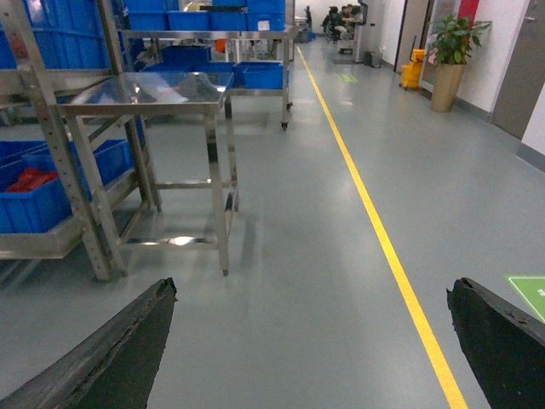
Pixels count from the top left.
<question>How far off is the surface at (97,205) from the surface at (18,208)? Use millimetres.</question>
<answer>Taking depth into account, the surface at (18,208) and the surface at (97,205) are 254 millimetres apart.</answer>
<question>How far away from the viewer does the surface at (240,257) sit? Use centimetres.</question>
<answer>Along the camera's viewing axis, the surface at (240,257) is 169.2 centimetres out.</answer>
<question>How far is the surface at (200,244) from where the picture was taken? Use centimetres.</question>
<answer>Seen from the camera, the surface at (200,244) lies at a depth of 147.9 centimetres.</answer>
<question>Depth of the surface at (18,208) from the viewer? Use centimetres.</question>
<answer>The camera is separated from the surface at (18,208) by 119.5 centimetres.</answer>
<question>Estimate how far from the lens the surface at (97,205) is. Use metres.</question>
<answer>The estimated depth of the surface at (97,205) from the camera is 1.363 metres.</answer>
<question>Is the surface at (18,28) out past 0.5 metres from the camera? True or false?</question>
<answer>True.</answer>
